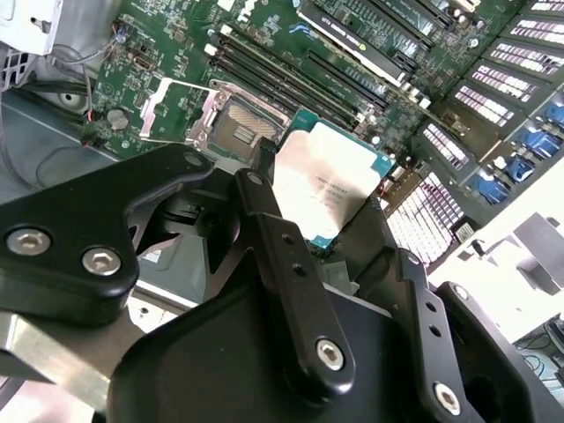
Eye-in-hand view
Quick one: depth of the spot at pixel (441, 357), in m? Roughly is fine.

0.08 metres.

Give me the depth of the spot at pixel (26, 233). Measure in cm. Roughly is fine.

6 centimetres.

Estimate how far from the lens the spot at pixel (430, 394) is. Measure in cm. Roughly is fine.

7 centimetres.

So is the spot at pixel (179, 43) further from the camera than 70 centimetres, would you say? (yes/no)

No.

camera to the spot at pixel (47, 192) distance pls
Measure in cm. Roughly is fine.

7 centimetres.

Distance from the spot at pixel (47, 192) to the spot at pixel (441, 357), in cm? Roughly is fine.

9 centimetres.

